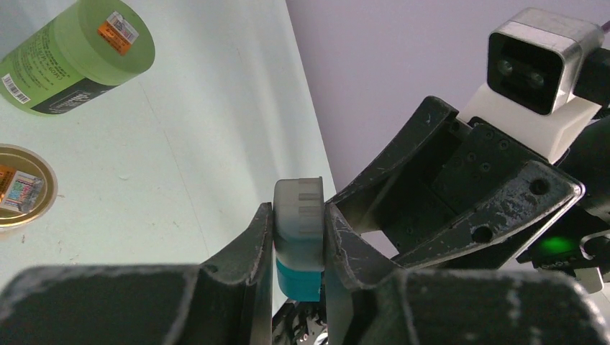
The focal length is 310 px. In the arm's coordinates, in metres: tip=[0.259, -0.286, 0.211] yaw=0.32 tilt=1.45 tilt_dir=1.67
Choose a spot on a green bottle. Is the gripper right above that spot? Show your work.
Green bottle: pixel (90, 50)
Where the gripper would land: (75, 253)
Error right in the picture ≈ -0.073 m (measured parallel to the ground, though from here the point appears right of the landing spot)
Error up in the picture ≈ 0.093 m
Picture right, in the arm's axes = (cos(yaw), sin(yaw)) = (cos(0.32), sin(0.32)) = (0.949, 0.315)
Picture up, in the arm's axes = (-sin(yaw), cos(yaw)) = (-0.315, 0.949)
Move = error right · picture right + error up · picture up = -0.073 · (0.949, 0.315) + 0.093 · (-0.315, 0.949) = (-0.099, 0.065) m
New position = tip + move = (0.259, -0.286) + (-0.099, 0.065) = (0.160, -0.221) m
Distance to move = √((-0.099)² + 0.065²) = 0.118 m
Lined up (within 0.02 m)? 0.118 ≥ 0.02, so no
